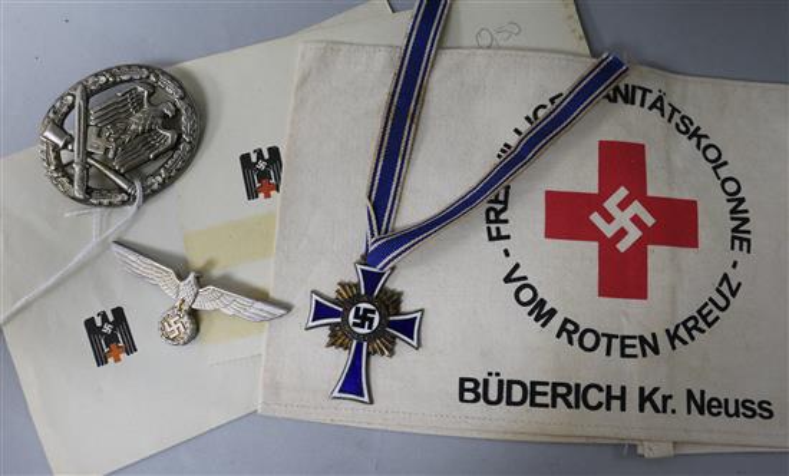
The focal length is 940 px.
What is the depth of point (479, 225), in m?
0.298
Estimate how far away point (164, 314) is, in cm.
29.3
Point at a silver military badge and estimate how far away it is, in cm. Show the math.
Location: (119, 135)
Edges: (46, 169), (191, 102)
Span in the image = √((191 - 46)² + (169 - 102)²) = 160 px
Physical span ≈ 5.0 cm
Distance = focal length · physical span / span in the image = 940 · 5.0 / 160 = 29.4 cm
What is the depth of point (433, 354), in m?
0.291
